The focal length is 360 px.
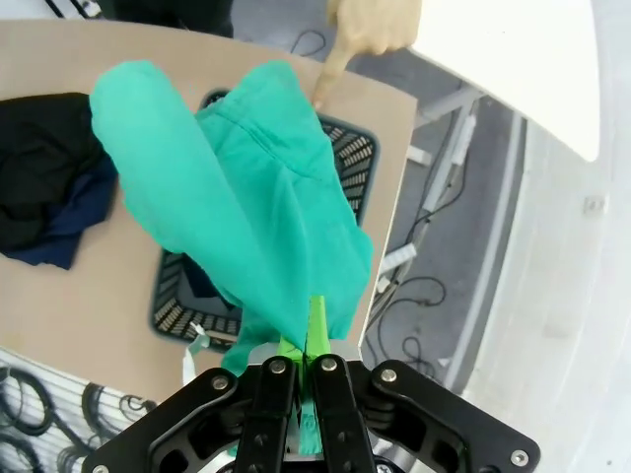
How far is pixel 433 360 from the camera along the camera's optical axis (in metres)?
1.598

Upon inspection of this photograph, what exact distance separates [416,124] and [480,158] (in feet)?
2.131

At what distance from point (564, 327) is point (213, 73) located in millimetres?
1383

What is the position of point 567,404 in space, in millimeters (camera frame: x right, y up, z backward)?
(898, -565, -966)

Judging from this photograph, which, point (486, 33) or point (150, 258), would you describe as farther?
point (486, 33)

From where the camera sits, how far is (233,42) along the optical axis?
49.6cm

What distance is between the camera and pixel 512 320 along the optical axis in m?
1.403

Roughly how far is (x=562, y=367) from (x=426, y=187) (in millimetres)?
957

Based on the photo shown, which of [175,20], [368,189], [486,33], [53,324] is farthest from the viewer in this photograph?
[175,20]

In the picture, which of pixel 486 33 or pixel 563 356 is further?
pixel 563 356

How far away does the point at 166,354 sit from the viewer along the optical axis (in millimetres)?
506

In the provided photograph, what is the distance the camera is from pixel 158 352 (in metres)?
0.504

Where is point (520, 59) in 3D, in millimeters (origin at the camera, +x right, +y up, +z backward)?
(444, 405, -616)

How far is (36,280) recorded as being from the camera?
455 millimetres

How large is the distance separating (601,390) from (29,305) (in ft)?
5.006

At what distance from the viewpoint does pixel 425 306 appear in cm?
157.4

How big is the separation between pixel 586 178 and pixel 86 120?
5.276 feet

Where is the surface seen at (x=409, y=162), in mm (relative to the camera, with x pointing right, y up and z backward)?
(414, 370, -1521)

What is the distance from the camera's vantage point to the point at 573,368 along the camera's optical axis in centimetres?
100.2

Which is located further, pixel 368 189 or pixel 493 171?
pixel 493 171

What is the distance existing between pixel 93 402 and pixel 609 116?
192.6 centimetres

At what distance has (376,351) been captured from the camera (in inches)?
60.43

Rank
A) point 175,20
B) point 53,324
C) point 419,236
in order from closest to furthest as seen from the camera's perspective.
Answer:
point 53,324 → point 175,20 → point 419,236
